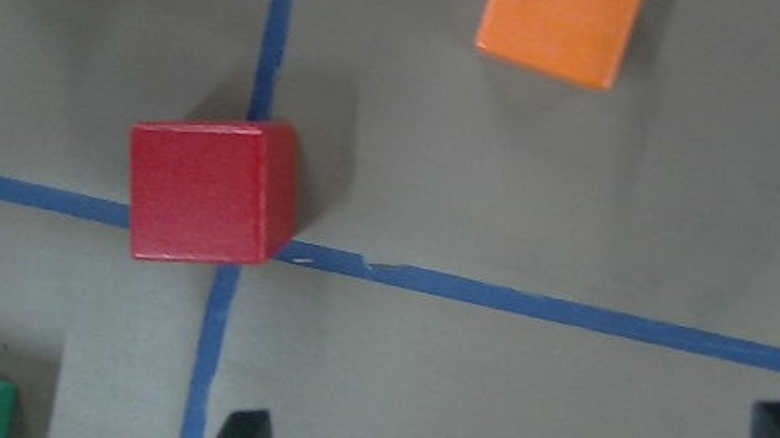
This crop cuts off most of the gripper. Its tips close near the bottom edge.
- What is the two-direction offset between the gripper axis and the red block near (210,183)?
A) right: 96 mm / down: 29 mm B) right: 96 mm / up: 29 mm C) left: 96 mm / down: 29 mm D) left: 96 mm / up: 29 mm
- D) left: 96 mm / up: 29 mm
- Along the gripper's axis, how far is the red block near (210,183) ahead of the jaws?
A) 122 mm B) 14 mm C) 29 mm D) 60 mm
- A) 122 mm
